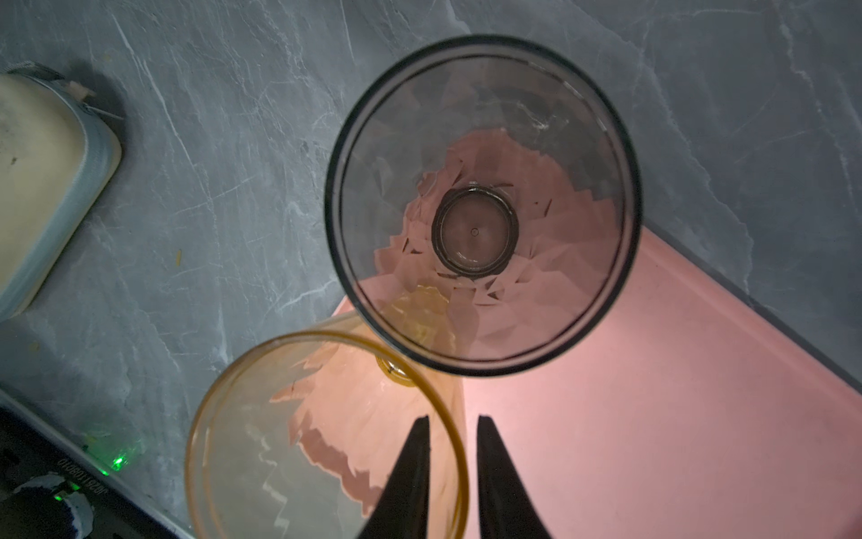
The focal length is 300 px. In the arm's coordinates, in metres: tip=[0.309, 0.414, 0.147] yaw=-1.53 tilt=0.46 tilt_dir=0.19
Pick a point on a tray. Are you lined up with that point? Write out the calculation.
Tray: pixel (653, 420)
Spot straight below the gripper: (458, 335)
Error right in the image ≈ 0.139 m
Error up in the image ≈ -0.055 m
Image right, in the arm's axes = (cos(yaw), sin(yaw)) = (cos(-1.53), sin(-1.53)) = (0.041, -0.999)
Image up, in the arm's axes = (-sin(yaw), cos(yaw)) = (0.999, 0.041)
Move = error right × image right + error up × image up = 0.139 × (0.041, -0.999) + (-0.055) × (0.999, 0.041) = (-0.049, -0.141) m
Target = tip + move = (0.309, 0.414) + (-0.049, -0.141) = (0.260, 0.273) m
Length of the move = √((-0.049)² + (-0.141)²) = 0.149 m
Lined up (within 0.02 m)? 0.149 ≥ 0.02, so no
